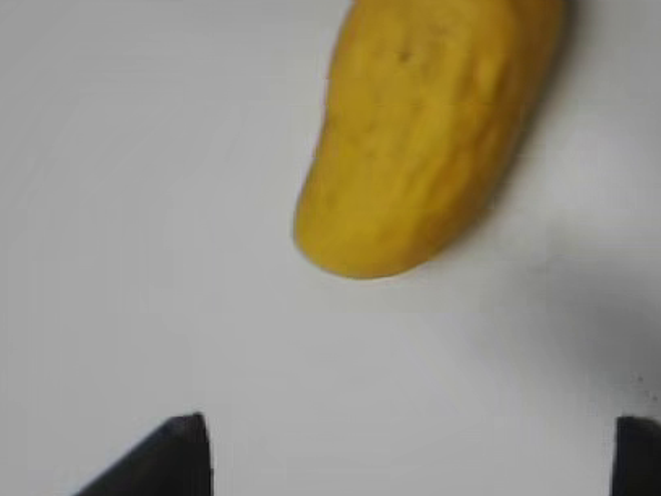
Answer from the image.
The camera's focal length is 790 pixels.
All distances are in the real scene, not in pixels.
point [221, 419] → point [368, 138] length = 6 inches
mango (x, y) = [433, 89]
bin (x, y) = not found
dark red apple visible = 0
